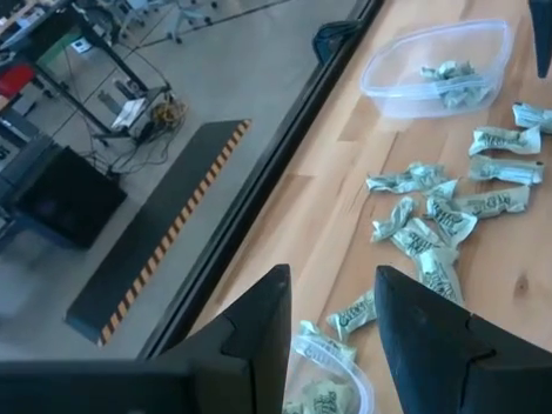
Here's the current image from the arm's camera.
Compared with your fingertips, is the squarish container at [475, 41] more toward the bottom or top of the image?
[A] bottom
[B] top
[B] top
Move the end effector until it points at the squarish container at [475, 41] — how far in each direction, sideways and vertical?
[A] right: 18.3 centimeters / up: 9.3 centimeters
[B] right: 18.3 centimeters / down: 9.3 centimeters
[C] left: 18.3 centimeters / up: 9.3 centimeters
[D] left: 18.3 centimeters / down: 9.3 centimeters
[A] right: 18.3 centimeters / up: 9.3 centimeters
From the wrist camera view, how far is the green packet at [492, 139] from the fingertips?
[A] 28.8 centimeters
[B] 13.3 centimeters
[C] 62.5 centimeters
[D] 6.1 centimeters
[A] 28.8 centimeters
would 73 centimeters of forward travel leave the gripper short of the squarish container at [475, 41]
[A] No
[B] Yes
[A] No
